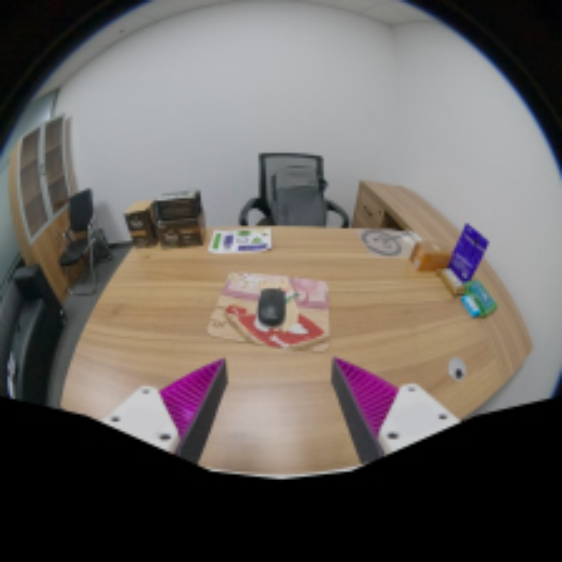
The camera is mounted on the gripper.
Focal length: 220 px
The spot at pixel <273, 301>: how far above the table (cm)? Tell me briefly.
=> It's 2.6 centimetres up.
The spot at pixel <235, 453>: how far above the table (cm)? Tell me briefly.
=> It's 0.0 centimetres up.
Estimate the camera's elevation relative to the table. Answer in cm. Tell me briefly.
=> The camera is at 38.4 centimetres.
